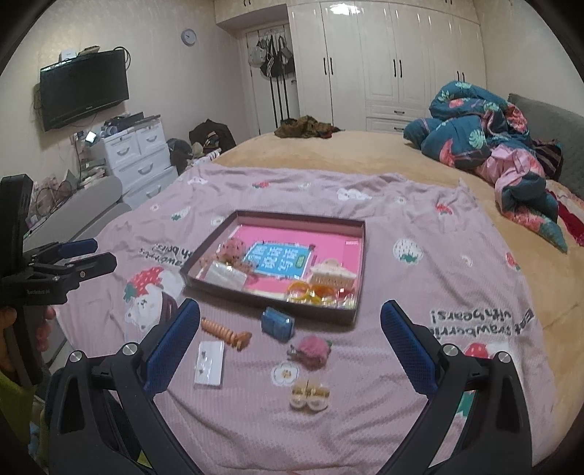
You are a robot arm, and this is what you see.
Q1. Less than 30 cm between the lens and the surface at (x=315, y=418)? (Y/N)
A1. Y

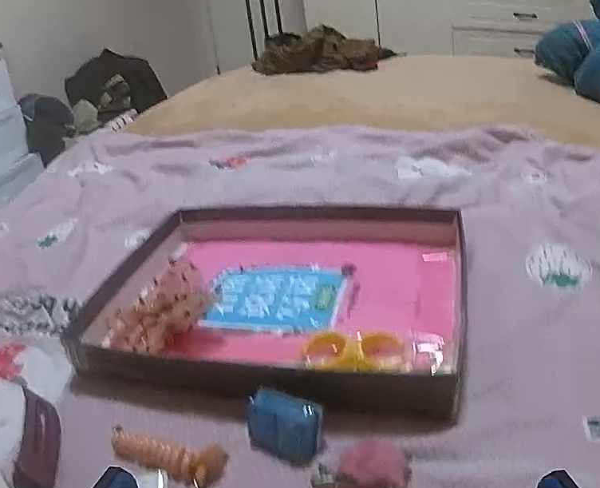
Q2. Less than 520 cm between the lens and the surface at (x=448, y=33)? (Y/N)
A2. Y

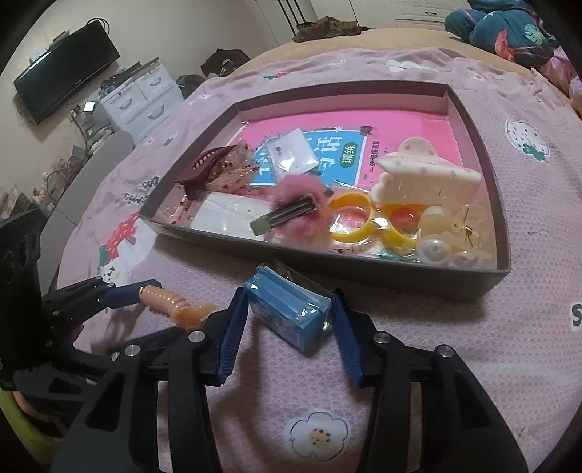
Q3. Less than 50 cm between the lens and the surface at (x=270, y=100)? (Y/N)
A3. Y

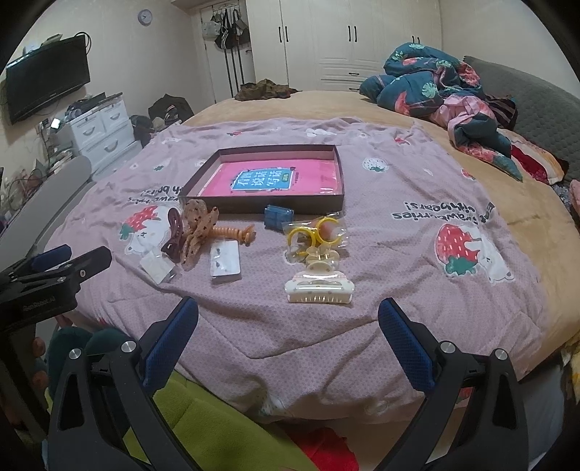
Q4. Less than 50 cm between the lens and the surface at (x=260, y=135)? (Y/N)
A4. N

